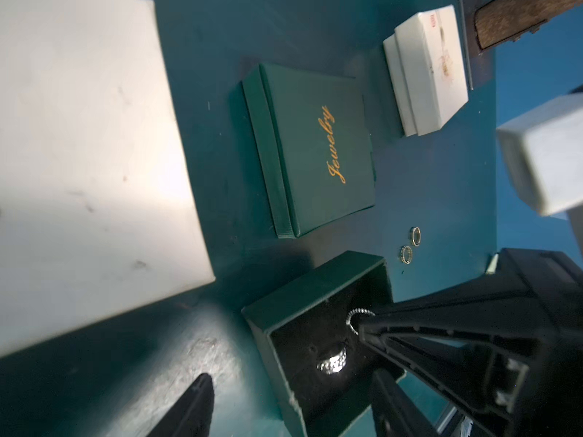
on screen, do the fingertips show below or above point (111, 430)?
above
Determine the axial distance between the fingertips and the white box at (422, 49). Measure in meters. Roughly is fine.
0.18 m
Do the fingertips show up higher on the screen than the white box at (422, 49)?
no
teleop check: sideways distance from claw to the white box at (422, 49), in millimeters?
105 mm to the right
